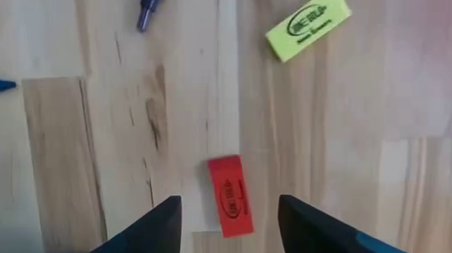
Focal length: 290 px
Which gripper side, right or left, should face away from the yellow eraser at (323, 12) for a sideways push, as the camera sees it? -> left
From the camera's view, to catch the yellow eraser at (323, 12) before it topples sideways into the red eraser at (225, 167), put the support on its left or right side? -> left
